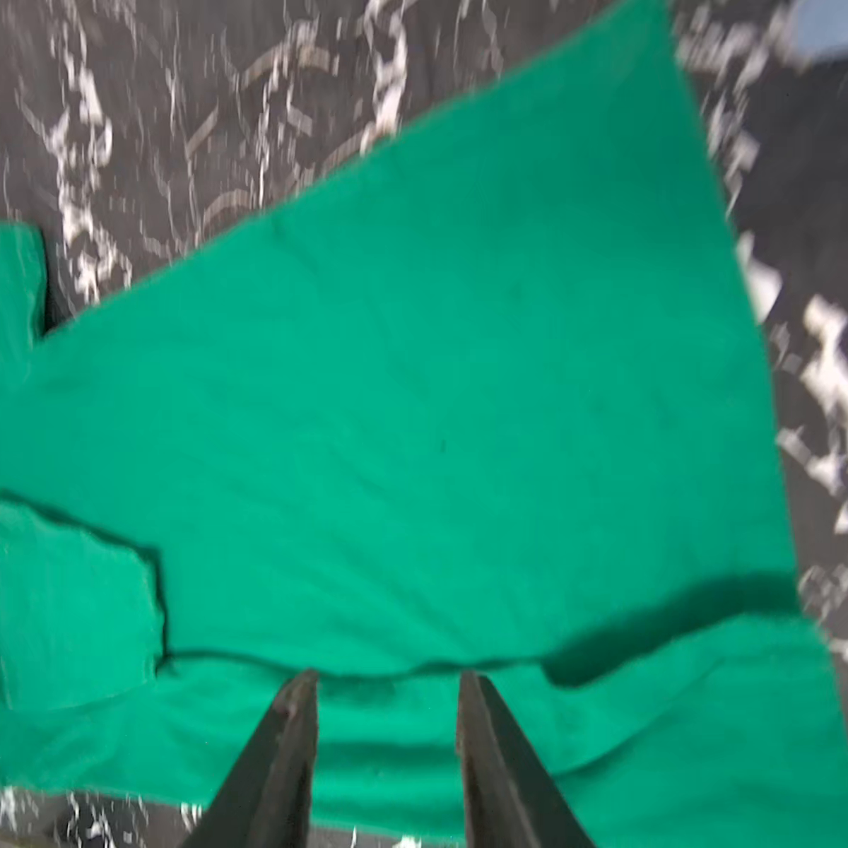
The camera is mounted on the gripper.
How much farther forward along the tool axis is the green cloth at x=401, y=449 than the fingertips? I need it in inches. Return JSON. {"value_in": 6.1}
Looking at the image, how far left or right of the fingertips is the green cloth? I need it in inches. Return JSON. Positive means left. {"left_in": -0.2}
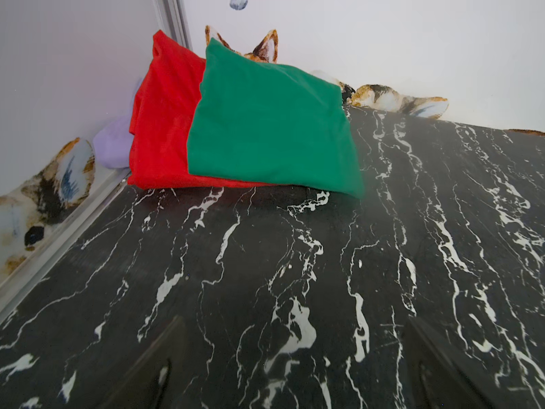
How much farther forward along the tool axis is the green cloth at x=269, y=132 than the fingertips? I need it in inches. Return JSON. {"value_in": 8.7}
Looking at the image, how far left or right of the fingertips is the lilac cloth at x=112, y=141? I need it in inches. Return JSON. Positive means left. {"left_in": 9.3}
